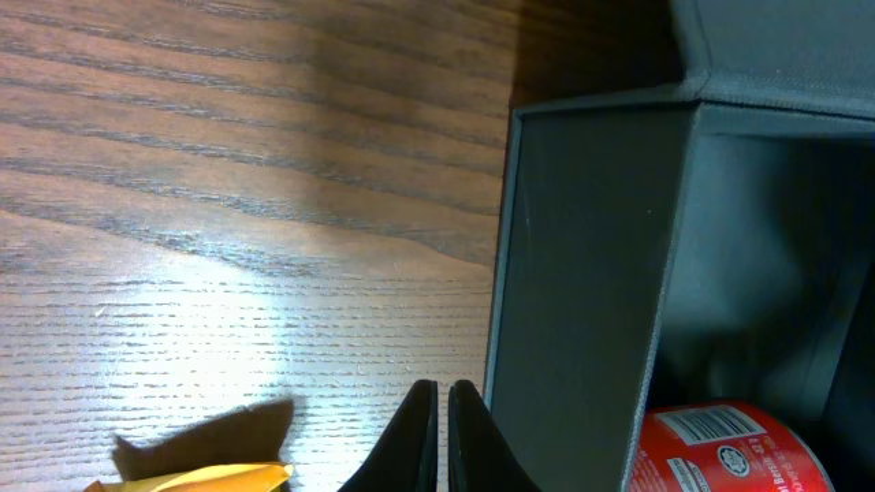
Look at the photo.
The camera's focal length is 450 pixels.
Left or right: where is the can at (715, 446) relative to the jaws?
right

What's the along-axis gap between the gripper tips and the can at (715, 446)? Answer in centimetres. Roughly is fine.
4

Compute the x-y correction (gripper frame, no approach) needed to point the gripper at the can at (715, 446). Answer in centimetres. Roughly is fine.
10 to the right; 6 down

